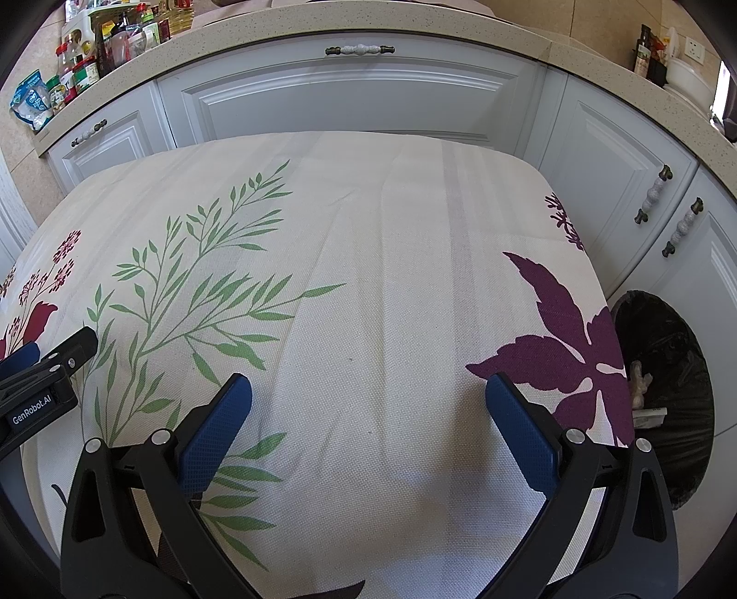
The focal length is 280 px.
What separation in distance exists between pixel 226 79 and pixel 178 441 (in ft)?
1.827

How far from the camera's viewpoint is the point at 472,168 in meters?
0.218

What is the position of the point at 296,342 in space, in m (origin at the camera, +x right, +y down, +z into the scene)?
(-0.032, 0.020, 0.122)

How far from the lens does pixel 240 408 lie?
0.313ft

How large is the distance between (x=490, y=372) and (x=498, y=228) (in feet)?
0.331

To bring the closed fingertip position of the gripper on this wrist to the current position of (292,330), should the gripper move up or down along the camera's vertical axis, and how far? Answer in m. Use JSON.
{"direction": "up", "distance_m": 0.021}

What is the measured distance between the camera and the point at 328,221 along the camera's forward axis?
6.69 inches

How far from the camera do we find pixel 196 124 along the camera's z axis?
0.405 m

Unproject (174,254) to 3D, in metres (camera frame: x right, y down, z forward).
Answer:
(-0.130, -0.028, 0.156)

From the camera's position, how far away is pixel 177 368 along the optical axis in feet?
0.364

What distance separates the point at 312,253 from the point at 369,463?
110mm

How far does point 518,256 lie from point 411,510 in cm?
14.7

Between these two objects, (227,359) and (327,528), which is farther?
(227,359)

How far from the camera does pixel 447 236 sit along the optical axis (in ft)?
0.534

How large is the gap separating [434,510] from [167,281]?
18.2 cm

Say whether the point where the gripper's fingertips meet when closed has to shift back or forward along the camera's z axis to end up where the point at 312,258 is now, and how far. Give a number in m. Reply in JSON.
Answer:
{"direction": "forward", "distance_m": 0.022}

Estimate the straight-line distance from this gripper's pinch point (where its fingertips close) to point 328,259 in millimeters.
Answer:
65

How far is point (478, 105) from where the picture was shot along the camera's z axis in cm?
46.5

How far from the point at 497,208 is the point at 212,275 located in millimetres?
192

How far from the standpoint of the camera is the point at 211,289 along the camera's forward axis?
0.455ft

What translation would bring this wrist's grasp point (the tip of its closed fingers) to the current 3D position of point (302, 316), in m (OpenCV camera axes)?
(-0.032, -0.027, 0.000)

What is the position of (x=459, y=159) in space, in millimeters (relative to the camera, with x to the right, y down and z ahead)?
(81, -124, 226)

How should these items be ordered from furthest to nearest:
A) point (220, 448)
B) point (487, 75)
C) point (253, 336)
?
point (487, 75), point (253, 336), point (220, 448)

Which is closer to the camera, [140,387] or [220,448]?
[220,448]

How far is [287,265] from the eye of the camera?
14.8 cm

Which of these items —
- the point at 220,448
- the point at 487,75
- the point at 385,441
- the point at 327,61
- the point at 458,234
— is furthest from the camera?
the point at 487,75
